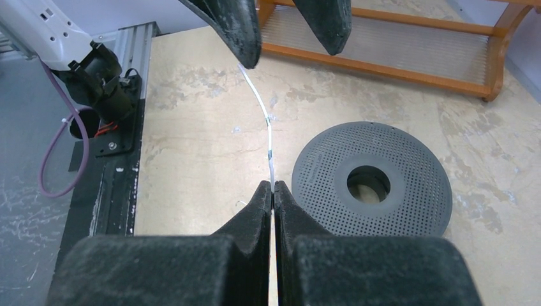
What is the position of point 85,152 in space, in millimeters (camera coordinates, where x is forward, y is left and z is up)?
(468, 324, 9)

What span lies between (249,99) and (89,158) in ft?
1.028

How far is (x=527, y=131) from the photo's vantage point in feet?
1.460

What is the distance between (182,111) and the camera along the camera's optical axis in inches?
21.41

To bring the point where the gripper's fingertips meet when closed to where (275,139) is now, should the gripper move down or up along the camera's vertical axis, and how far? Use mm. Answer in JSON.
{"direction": "up", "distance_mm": 47}

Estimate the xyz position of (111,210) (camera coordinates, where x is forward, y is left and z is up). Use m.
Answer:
(0.445, 0.265, -0.085)

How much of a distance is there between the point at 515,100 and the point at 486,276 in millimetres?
320

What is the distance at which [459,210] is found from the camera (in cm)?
39.2

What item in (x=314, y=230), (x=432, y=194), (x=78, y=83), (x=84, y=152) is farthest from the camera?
(x=84, y=152)

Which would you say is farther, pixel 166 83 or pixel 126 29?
pixel 126 29

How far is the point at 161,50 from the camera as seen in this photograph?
650 millimetres

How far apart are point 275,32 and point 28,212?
23.00 inches

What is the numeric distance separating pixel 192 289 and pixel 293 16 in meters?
0.719

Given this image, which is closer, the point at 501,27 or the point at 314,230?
the point at 314,230

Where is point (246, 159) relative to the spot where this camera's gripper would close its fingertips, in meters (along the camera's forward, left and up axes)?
(0.323, 0.048, 0.013)

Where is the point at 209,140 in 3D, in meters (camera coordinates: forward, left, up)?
(0.501, 0.119, 0.031)

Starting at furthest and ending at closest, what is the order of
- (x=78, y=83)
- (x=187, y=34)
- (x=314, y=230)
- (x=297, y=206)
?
1. (x=187, y=34)
2. (x=78, y=83)
3. (x=297, y=206)
4. (x=314, y=230)

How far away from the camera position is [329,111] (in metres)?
0.505

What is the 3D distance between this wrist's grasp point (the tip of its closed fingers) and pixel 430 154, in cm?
30.2

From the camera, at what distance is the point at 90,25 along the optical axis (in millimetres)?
681

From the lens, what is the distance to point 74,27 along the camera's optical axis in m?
0.404

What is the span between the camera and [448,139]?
45.2cm

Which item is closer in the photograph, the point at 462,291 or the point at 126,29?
the point at 462,291

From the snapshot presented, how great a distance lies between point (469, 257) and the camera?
0.360 meters

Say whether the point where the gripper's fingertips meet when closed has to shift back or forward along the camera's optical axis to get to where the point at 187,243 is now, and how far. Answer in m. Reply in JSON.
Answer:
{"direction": "back", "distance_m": 0.116}

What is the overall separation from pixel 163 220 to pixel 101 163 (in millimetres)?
174

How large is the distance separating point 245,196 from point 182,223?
0.341 ft
